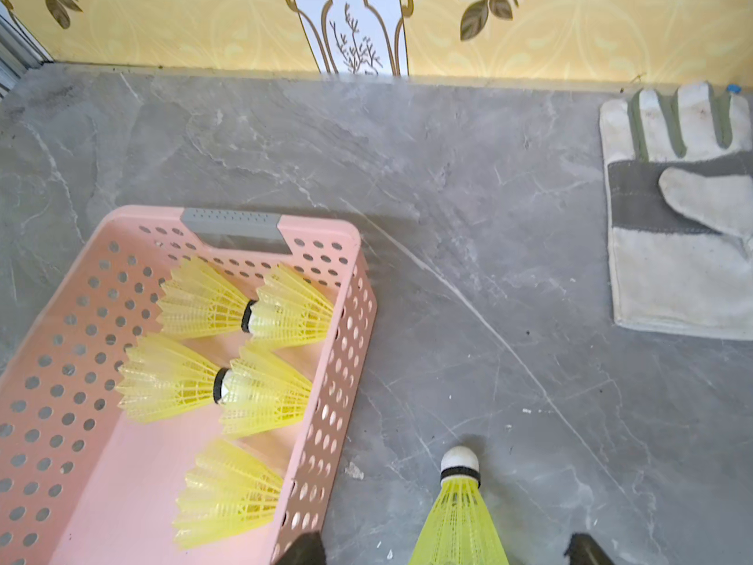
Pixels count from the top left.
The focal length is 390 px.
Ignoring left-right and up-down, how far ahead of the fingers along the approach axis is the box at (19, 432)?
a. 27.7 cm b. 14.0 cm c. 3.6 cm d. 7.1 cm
b
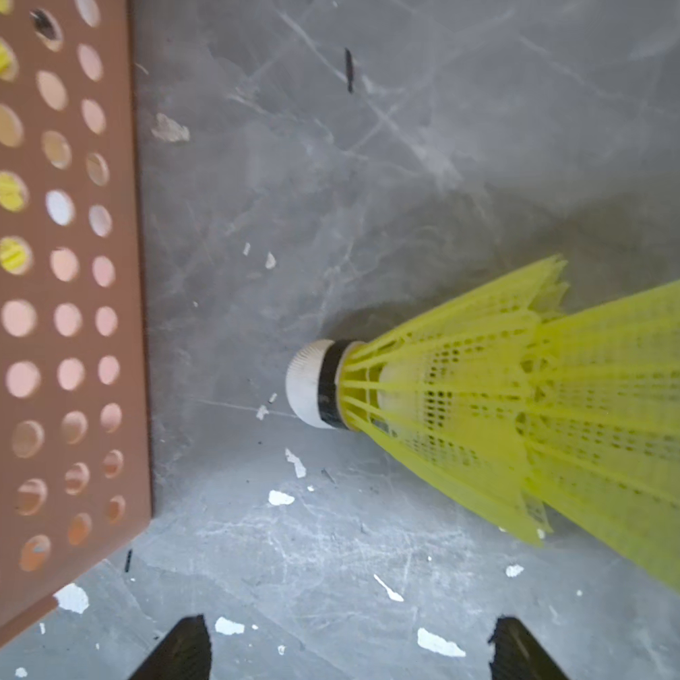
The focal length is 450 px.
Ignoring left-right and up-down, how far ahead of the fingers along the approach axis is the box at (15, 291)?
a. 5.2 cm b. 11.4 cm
a
